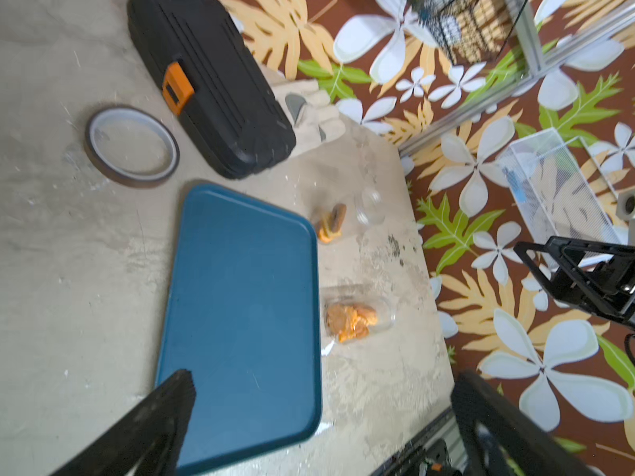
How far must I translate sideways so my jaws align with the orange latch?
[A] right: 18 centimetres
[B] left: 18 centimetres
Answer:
B
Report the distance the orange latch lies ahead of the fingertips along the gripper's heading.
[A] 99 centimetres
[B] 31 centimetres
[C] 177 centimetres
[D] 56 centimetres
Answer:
B
